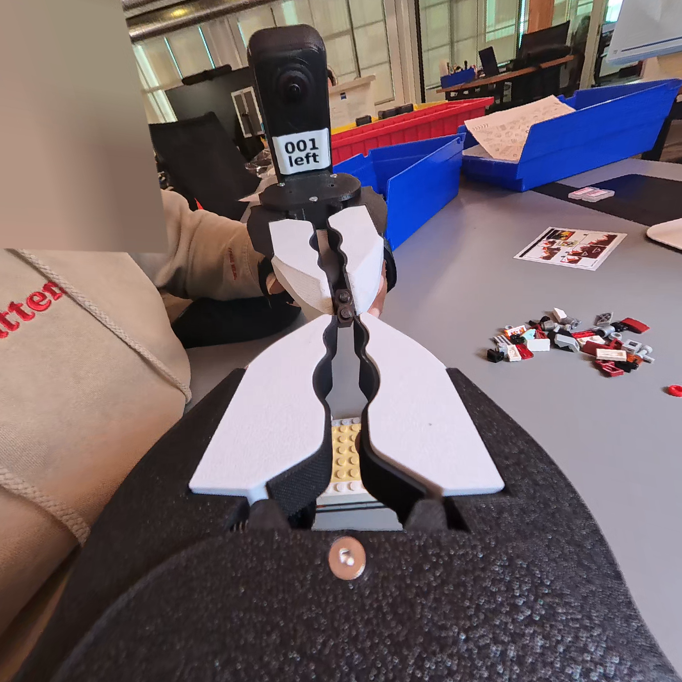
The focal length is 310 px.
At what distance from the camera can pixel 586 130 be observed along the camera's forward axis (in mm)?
498

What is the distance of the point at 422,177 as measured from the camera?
477 millimetres

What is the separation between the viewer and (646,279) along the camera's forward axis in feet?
0.941

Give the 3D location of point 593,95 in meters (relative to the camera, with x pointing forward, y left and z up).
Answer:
(0.625, -0.518, 0.501)

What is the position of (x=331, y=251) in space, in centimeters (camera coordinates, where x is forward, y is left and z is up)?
(22.4, 0.6, 6.4)

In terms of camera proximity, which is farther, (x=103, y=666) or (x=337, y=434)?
(x=337, y=434)

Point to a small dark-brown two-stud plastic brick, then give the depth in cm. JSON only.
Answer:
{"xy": [345, 308], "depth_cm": 14.1}

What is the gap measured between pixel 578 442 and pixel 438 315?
0.167 metres

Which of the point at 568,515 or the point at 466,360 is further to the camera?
the point at 466,360

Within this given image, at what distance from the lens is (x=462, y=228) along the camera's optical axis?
480 millimetres

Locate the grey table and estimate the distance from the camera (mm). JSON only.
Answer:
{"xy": [540, 430], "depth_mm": 200}

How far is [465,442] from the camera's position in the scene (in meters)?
0.073

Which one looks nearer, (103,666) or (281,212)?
(103,666)

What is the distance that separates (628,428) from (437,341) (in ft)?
0.473

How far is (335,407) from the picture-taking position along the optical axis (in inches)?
10.13

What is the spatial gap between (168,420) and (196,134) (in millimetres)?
1301

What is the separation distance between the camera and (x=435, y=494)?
6.3 cm

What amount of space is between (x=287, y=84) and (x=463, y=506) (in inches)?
9.04

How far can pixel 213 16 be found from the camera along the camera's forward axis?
16.016 ft
